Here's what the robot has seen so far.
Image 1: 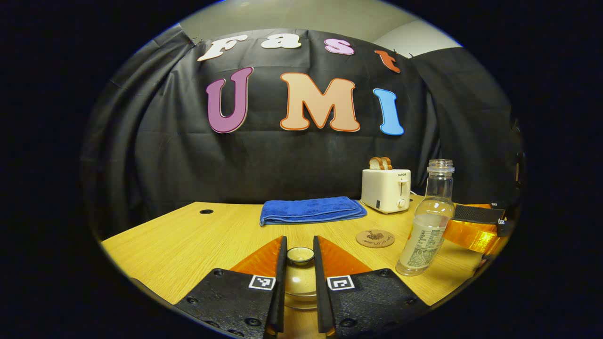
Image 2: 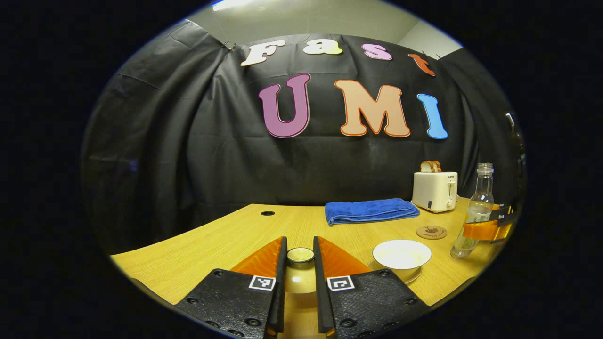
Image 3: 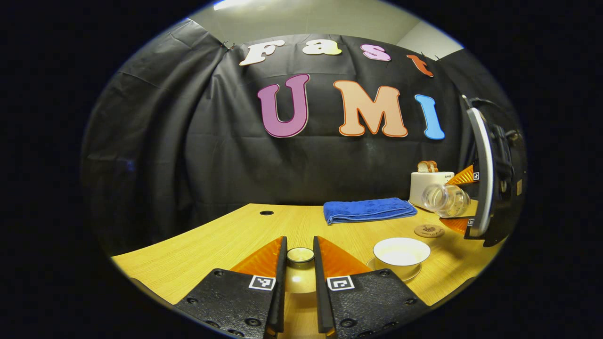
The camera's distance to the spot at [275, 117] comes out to 65.3 centimeters.
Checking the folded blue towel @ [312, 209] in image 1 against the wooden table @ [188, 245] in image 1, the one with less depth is the wooden table.
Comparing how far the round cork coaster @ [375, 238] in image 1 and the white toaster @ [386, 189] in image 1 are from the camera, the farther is the white toaster.
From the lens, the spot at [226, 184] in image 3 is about 65.9 centimeters away.
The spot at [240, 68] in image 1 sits 54.1 centimeters from the camera.
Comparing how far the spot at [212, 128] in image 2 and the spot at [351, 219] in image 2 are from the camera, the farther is the spot at [212, 128] in image 2.
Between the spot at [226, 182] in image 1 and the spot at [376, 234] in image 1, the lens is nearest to the spot at [376, 234] in image 1.
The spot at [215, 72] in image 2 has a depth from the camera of 58.5 centimeters.
